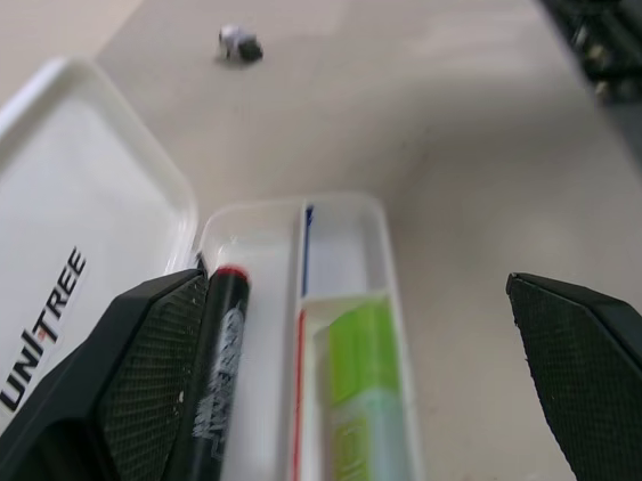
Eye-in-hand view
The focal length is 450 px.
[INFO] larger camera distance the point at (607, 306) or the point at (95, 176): point at (95, 176)
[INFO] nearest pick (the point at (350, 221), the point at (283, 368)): point at (283, 368)
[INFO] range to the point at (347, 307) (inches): 7.6
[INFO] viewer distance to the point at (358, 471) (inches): 5.7
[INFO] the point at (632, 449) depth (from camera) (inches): 2.4
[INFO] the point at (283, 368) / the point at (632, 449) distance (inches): 5.5
